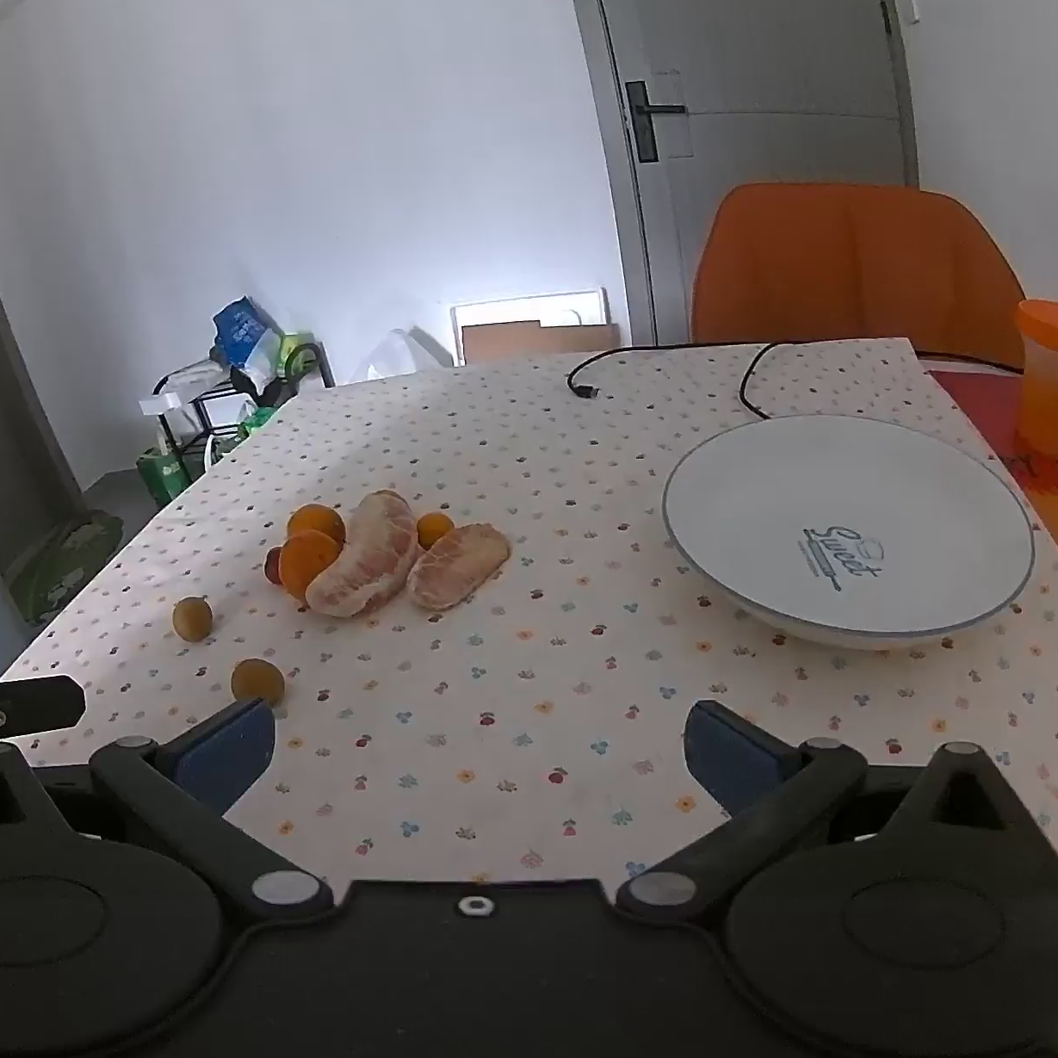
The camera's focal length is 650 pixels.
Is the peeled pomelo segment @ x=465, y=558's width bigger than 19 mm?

Yes.

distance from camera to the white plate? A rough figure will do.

~321 mm.

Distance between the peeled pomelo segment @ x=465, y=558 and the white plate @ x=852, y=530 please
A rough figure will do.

~224 mm.

